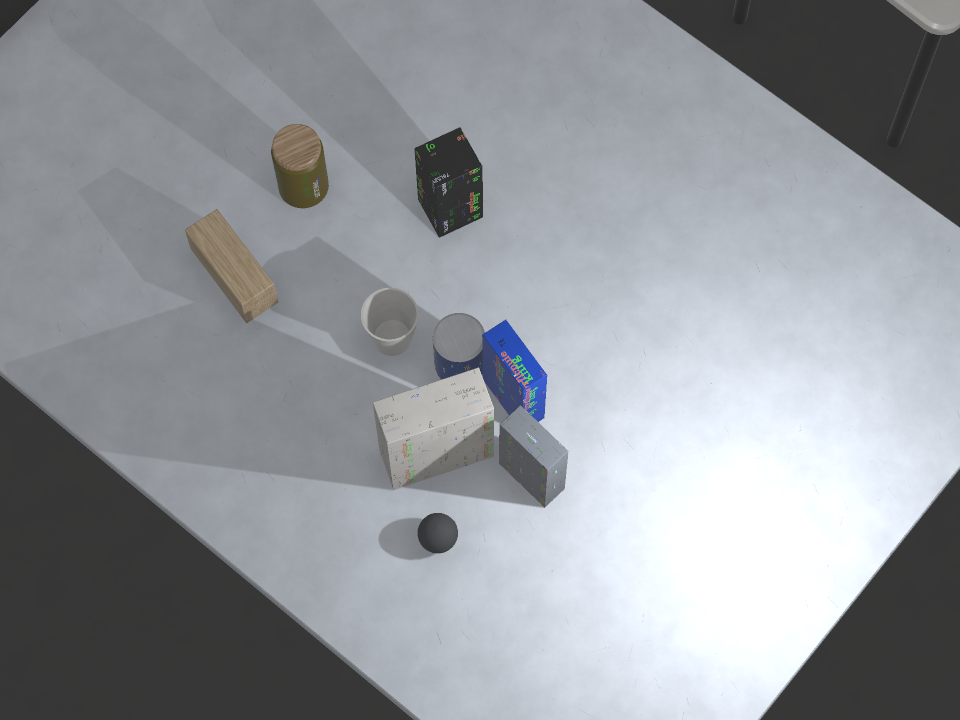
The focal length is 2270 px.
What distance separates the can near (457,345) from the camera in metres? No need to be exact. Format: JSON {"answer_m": 3.2}
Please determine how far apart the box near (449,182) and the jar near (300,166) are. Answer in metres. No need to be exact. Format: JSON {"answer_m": 0.2}
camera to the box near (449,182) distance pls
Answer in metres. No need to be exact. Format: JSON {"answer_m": 3.2}
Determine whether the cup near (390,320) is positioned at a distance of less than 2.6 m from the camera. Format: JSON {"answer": false}
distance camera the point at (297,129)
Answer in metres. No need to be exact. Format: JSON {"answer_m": 3.3}
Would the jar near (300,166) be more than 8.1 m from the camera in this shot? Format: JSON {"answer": false}
